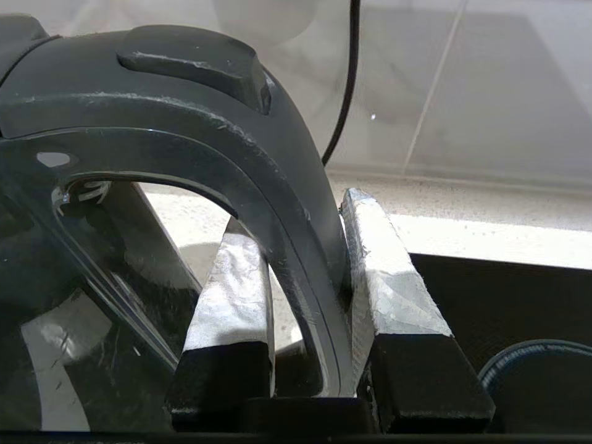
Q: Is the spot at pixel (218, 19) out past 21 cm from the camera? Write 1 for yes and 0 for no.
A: 1
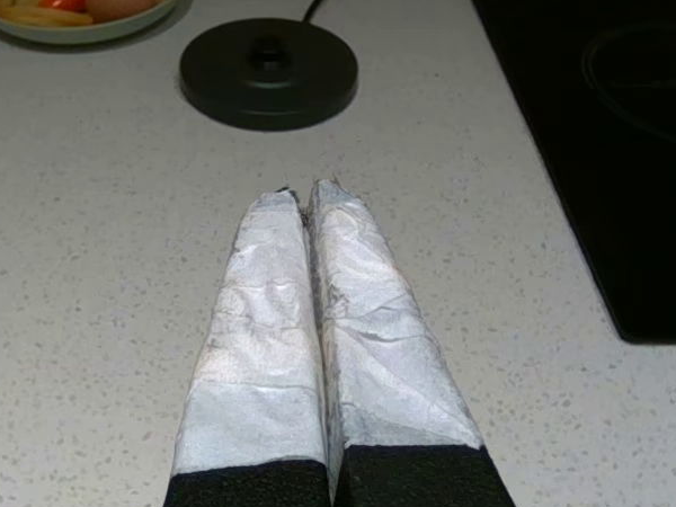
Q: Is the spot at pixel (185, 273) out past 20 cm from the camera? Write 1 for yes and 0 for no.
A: 1
